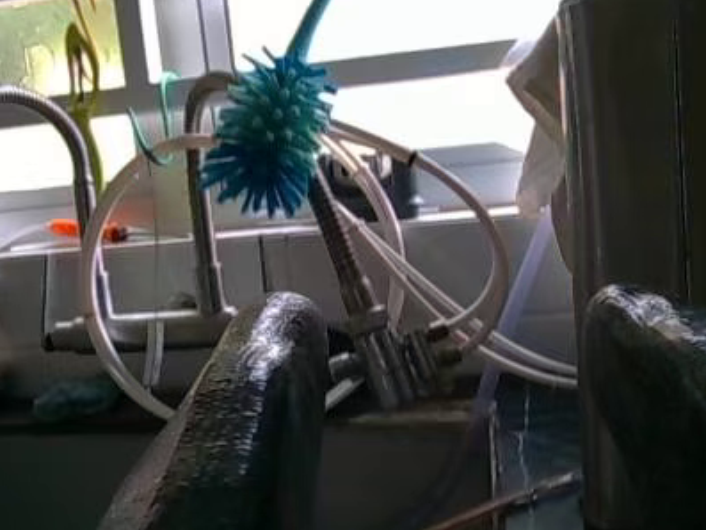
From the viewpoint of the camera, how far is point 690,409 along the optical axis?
0.069 meters

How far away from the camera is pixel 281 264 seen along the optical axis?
0.554m

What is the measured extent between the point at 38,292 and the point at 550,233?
0.425 m

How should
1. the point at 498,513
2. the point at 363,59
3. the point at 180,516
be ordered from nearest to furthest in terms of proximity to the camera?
the point at 180,516
the point at 498,513
the point at 363,59

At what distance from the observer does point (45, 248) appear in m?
0.629

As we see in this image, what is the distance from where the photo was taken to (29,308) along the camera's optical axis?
2.024ft

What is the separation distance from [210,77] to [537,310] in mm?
280

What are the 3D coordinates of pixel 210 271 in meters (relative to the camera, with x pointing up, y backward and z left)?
(-0.005, -0.547, 0.108)

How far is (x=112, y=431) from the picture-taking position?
1.836 feet

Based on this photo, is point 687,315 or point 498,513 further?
point 498,513

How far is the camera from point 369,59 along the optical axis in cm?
56.9

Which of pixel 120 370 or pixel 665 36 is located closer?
pixel 665 36

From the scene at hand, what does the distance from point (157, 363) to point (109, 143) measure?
200mm

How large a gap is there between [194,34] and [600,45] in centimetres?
43.6

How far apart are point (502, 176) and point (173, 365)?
0.300m

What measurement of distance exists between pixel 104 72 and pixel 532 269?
390 millimetres

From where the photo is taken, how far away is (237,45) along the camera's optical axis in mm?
631

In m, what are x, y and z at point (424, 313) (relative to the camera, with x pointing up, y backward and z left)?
(-0.034, -0.493, -0.049)

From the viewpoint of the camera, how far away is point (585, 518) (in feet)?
1.056

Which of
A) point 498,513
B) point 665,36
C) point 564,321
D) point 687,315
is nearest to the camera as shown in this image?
point 687,315

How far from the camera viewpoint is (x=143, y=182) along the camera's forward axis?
584 millimetres

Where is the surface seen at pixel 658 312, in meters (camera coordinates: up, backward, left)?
(-0.006, -0.085, -0.037)
